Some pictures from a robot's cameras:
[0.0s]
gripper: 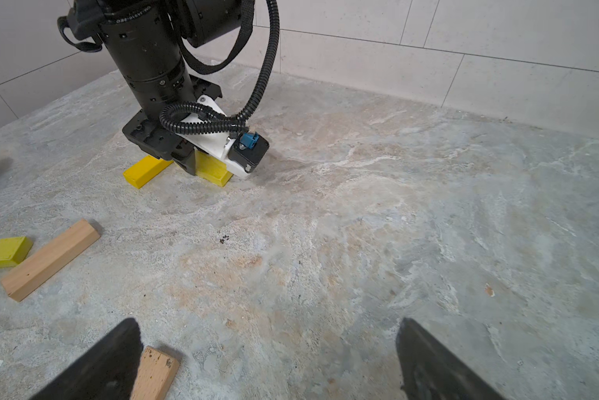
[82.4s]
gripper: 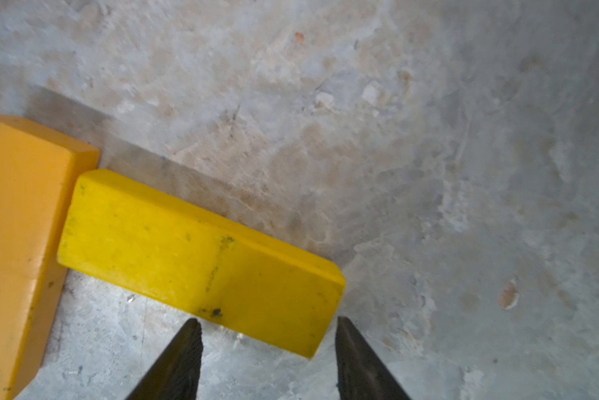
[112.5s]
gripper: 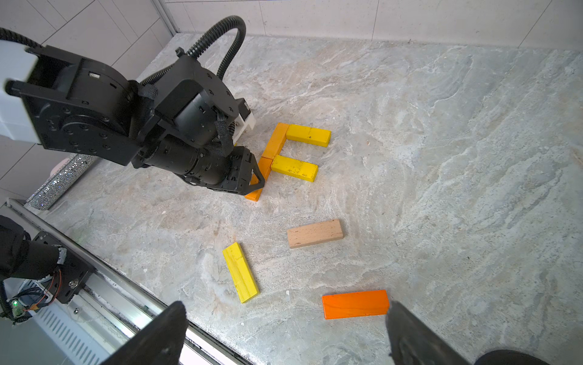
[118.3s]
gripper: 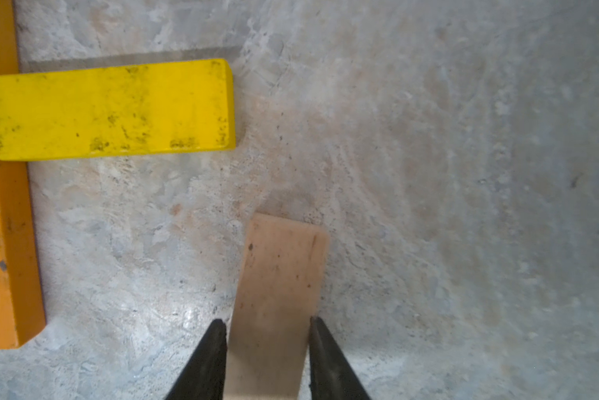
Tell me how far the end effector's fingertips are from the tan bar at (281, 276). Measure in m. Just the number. 0.018
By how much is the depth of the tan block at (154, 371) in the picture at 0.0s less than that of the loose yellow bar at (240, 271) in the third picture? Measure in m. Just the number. 0.130
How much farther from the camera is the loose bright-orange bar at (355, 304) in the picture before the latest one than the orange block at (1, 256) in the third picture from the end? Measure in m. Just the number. 0.202
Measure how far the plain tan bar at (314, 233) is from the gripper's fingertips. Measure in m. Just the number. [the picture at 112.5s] 0.251
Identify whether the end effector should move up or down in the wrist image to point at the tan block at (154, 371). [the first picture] down
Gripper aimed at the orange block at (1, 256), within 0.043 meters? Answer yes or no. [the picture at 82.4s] no
